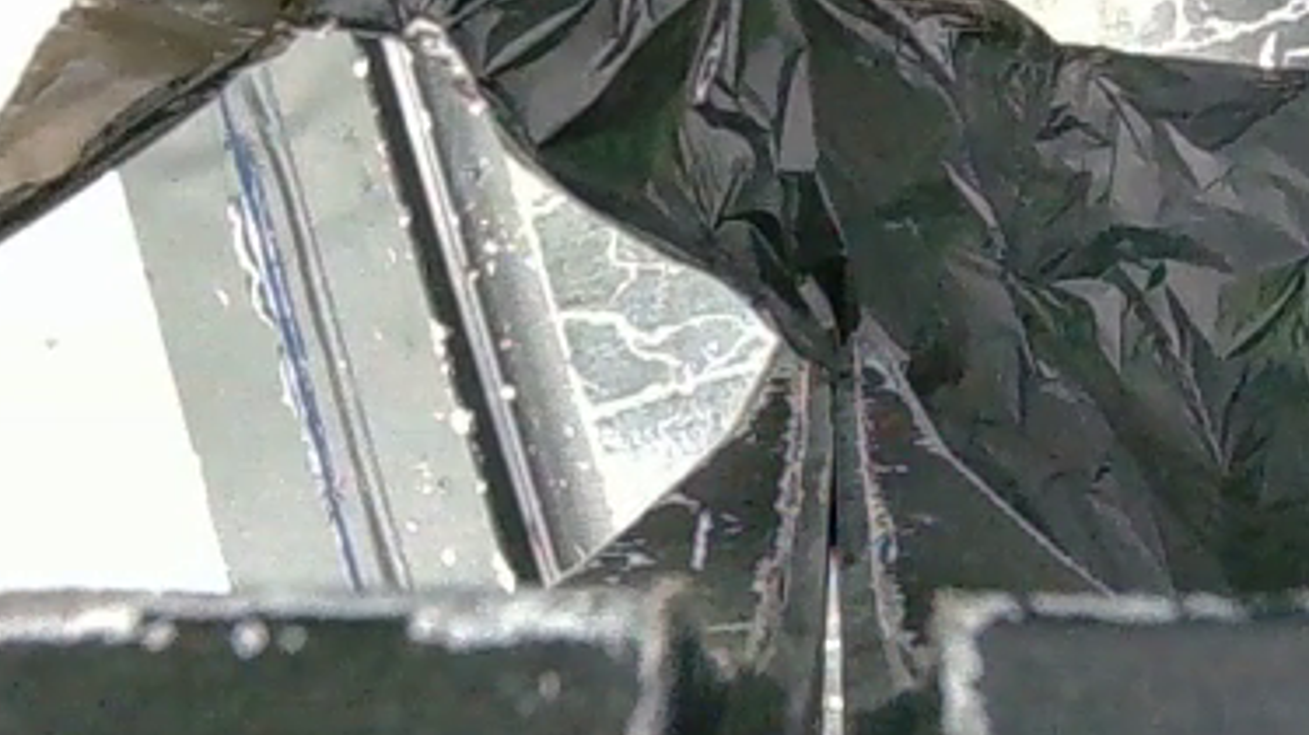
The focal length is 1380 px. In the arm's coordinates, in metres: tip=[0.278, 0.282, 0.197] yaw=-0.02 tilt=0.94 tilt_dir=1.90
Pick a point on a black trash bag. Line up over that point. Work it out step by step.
Black trash bag: pixel (1254, 334)
Going straight down, the gripper lands at: (992, 326)
Gap right in the image ≈ 0.028 m
Gap up in the image ≈ -0.005 m
Image right, in the arm's axes = (cos(yaw), sin(yaw)) = (cos(-0.02), sin(-0.02)) = (1.000, -0.020)
Image up, in the arm's axes = (-sin(yaw), cos(yaw)) = (0.020, 1.000)
Move = gap right · image right + gap up · image up = 0.028 · (1.000, -0.020) + (-0.005) · (0.020, 1.000) = (0.028, -0.006) m
Goal = tip + move = (0.278, 0.282) + (0.028, -0.006) = (0.306, 0.276) m
Distance to move = √(0.028² + (-0.006)²) = 0.029 m
Lined up before the move (within 0.02 m)? 0.029 ≥ 0.02, so no
